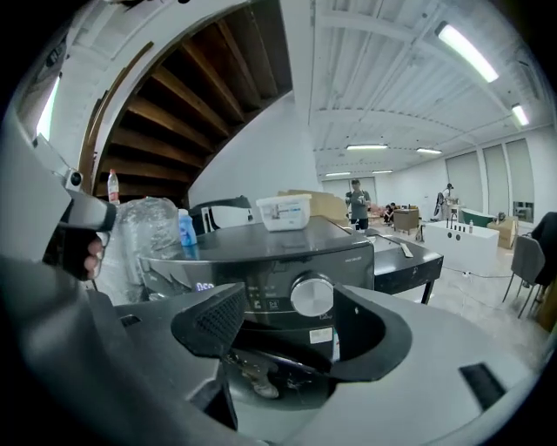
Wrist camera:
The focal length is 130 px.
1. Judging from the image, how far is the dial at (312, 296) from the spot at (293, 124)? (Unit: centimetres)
The distance is about 191.9 centimetres.
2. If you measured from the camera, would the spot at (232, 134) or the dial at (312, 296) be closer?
Looks like the dial at (312, 296).
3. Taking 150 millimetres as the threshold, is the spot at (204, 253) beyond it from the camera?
Yes.
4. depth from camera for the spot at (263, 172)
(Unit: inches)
It's roughly 62.7 inches from the lens.
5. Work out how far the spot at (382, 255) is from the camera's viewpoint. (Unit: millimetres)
I'd say 710 millimetres.
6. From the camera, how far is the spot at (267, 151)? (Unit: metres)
The camera is 1.545 metres from the spot at (267, 151).
